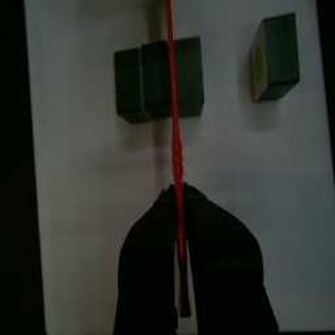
- point (x=258, y=260)/the white cutting board seen at (x=79, y=170) closer to camera: Point (x=258, y=260)
- measured depth of point (x=295, y=64): 138 mm
- farther of point (x=287, y=61) and point (x=251, y=44): Point (x=251, y=44)
